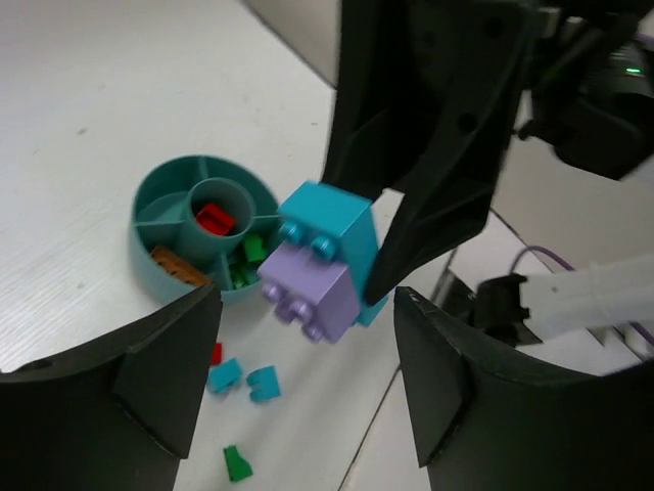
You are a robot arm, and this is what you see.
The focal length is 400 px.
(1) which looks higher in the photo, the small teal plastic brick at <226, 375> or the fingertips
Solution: the fingertips
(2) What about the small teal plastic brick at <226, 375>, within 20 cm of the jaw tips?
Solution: nope
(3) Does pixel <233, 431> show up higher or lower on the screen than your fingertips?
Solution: lower
